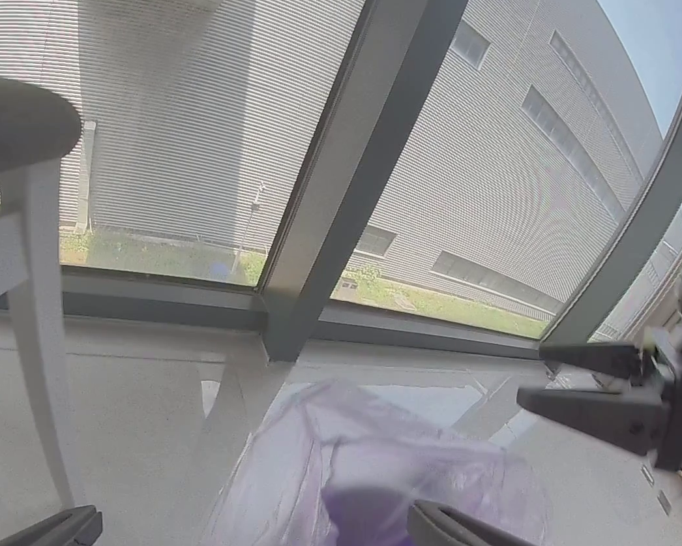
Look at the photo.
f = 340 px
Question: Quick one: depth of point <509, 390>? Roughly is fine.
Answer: The depth is 1.12m.

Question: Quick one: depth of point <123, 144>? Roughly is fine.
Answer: The depth is 0.49m.

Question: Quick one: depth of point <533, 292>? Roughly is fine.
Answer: The depth is 1.29m.

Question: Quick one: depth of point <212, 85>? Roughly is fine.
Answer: The depth is 0.52m.

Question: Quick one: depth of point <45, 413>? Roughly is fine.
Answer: The depth is 0.17m.

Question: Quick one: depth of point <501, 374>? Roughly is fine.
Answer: The depth is 1.19m.

